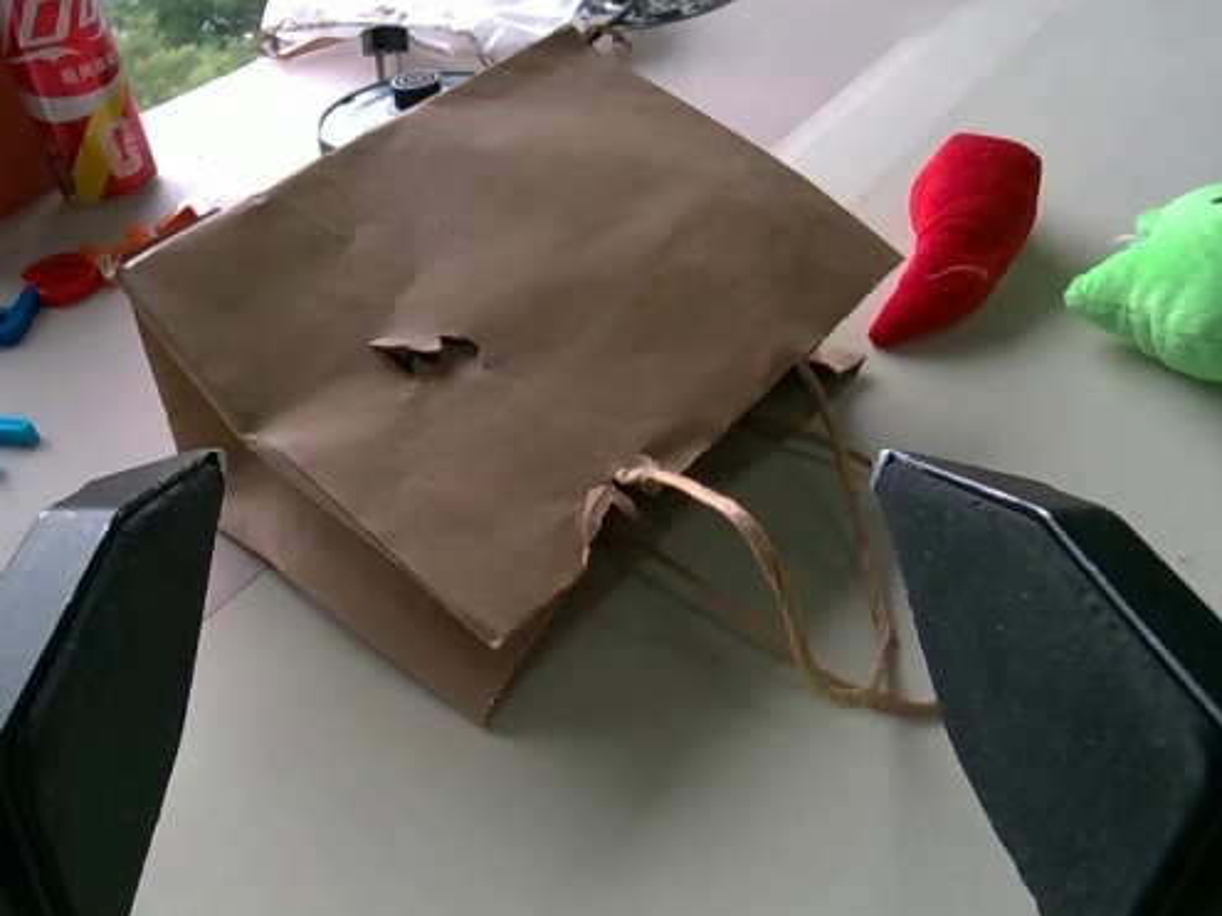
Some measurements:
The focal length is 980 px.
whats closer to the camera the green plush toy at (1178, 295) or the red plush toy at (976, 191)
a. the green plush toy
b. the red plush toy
a.
